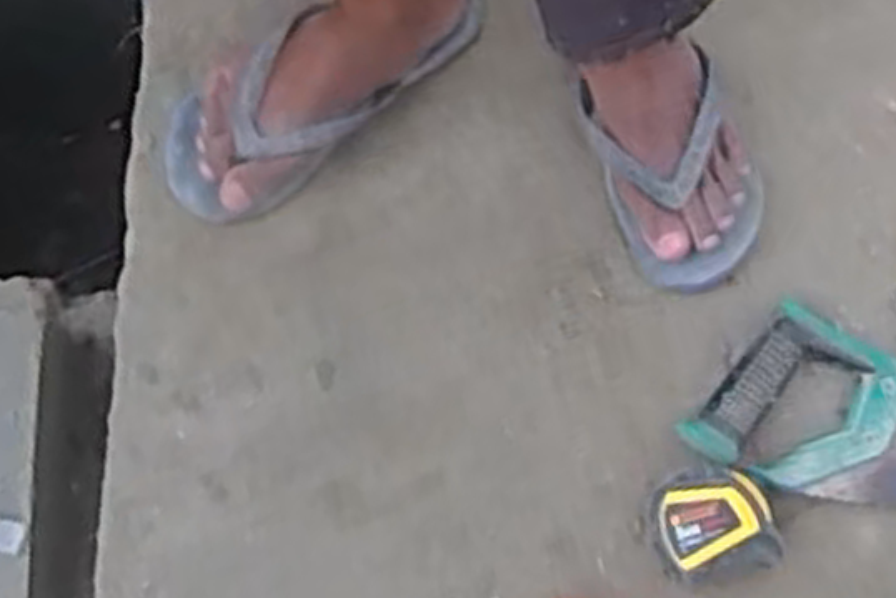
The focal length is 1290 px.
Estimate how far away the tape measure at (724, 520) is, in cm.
81.2
